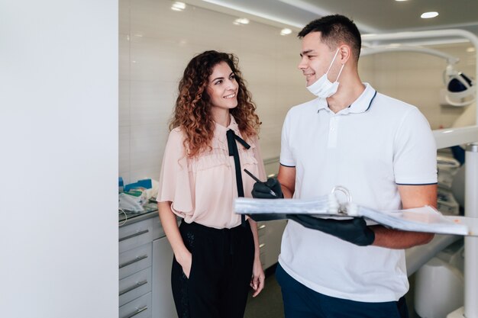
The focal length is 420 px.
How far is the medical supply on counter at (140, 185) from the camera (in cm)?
286.7
